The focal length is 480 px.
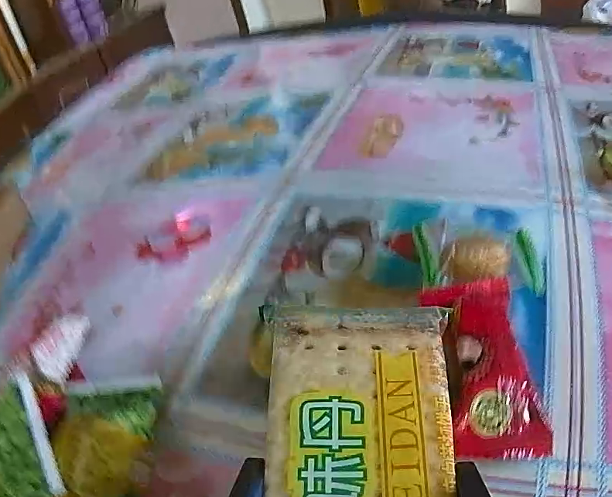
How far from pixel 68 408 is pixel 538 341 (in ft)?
0.59

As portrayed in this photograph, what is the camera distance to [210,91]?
0.44m

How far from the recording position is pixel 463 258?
0.575 feet

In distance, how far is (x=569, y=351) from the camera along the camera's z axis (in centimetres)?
14.9

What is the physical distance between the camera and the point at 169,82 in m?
0.51

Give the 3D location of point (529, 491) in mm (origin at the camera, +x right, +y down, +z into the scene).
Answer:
(67, 71, 117)

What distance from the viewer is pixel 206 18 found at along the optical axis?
5.164 ft

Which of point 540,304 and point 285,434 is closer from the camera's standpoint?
point 285,434

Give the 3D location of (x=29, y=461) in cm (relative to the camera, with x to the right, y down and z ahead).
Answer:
(-9.9, 6.7, 13.3)

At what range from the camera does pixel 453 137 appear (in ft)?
0.90

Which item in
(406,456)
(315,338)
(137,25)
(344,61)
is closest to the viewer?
(406,456)

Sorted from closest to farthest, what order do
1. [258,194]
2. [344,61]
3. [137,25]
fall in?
[258,194] < [344,61] < [137,25]

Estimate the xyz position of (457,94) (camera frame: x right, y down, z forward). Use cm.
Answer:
(10.5, -11.5, 31.9)

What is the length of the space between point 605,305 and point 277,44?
0.47m

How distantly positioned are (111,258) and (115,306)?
0.05 m

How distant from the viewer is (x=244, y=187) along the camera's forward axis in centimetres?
28.1

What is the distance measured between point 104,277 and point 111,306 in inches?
1.17

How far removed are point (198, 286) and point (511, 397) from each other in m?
0.15

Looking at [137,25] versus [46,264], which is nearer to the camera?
[46,264]

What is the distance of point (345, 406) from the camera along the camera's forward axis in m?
0.12

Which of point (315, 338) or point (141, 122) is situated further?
point (141, 122)

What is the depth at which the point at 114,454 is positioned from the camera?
0.469 feet

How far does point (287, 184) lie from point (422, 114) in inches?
4.21
